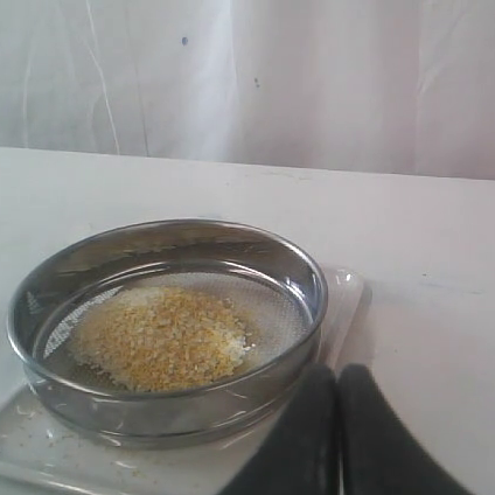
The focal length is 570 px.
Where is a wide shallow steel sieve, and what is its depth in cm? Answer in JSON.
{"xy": [243, 265], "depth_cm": 46.8}
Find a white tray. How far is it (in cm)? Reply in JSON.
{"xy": [20, 444], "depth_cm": 33.7}
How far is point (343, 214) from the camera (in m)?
0.613
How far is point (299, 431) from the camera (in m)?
0.089
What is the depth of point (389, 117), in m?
0.736
